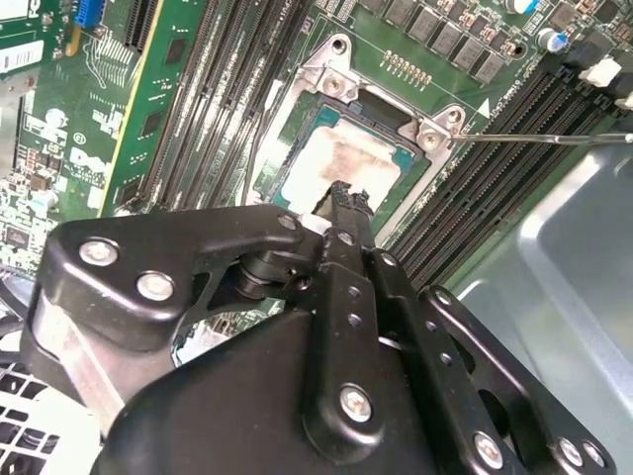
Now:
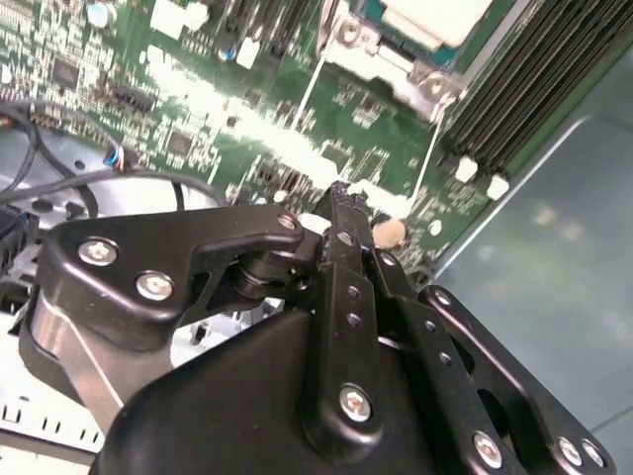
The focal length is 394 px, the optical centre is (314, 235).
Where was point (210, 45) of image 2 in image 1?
hidden
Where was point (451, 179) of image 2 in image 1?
hidden
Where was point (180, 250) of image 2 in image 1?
on the gripper
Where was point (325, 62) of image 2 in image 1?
hidden
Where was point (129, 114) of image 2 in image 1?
hidden
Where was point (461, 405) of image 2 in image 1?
on the gripper
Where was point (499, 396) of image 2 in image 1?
on the gripper
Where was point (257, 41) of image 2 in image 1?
hidden
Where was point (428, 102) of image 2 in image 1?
hidden
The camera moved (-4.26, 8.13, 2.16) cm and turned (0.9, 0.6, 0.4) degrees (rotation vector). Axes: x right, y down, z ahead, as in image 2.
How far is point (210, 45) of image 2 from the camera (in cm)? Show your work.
In image 1: hidden, so can't triangulate
Depth ≈ 17.5 cm
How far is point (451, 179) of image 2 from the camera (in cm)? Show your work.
In image 1: hidden, so can't triangulate
Depth ≈ 21.1 cm
